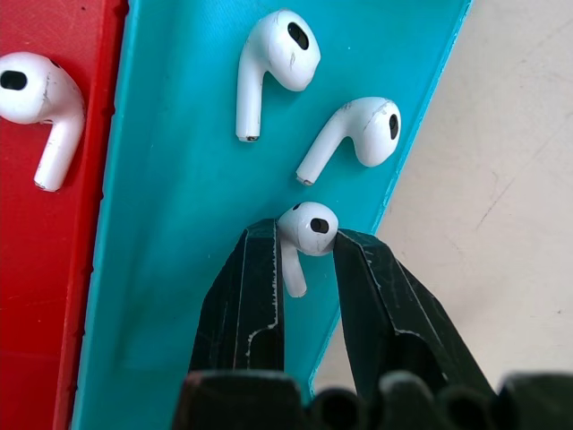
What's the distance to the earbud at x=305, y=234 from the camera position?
9.1 centimeters
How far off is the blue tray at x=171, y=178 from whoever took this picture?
9.3 centimeters
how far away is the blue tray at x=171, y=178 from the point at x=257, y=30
4.2 centimeters
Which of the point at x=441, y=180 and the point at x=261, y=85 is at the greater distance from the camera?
The point at x=441, y=180
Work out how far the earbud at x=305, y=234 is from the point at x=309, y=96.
3.7 centimeters
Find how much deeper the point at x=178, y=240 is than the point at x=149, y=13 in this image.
3.9 centimeters
